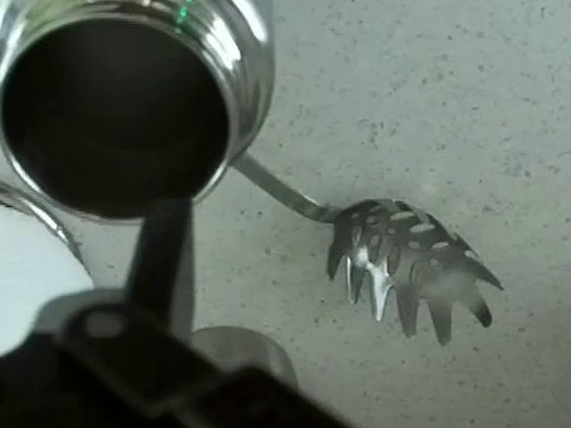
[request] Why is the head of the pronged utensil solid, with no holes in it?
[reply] It isn't solid; it has holes.
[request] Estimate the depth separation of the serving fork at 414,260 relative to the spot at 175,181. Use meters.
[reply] Approx. 0.224 meters.
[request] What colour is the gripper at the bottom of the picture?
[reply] Black
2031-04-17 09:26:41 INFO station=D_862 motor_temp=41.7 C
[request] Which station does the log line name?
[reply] D_862
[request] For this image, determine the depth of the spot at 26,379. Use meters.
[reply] Approx. 0.113 meters.
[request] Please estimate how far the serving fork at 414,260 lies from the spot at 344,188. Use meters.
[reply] Approx. 0.048 meters.
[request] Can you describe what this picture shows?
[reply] A slotted metal utensil with prongs lies on a pale speckled surface, next to a shiny open-mouthed container, with a dark gripper in the lower left corner.
